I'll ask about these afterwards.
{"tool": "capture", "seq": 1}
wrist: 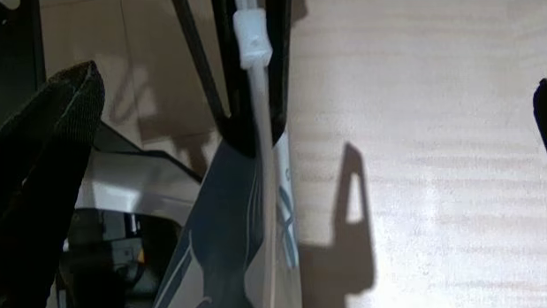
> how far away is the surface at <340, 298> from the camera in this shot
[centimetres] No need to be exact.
29
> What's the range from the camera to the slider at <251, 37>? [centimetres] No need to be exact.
14
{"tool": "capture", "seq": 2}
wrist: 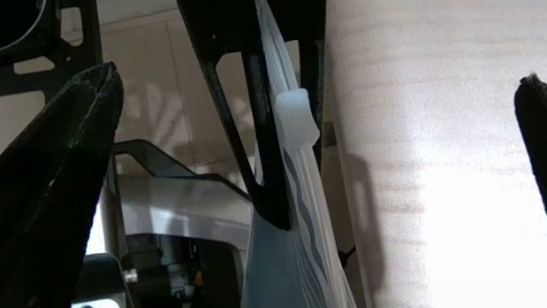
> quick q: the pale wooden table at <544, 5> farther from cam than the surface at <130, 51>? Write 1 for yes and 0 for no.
0
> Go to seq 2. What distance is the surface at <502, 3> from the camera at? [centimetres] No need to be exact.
31
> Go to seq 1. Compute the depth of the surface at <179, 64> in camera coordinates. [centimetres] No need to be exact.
109
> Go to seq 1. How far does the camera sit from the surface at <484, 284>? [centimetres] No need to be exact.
29
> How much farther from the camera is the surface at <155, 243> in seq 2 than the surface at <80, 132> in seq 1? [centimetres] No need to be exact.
72
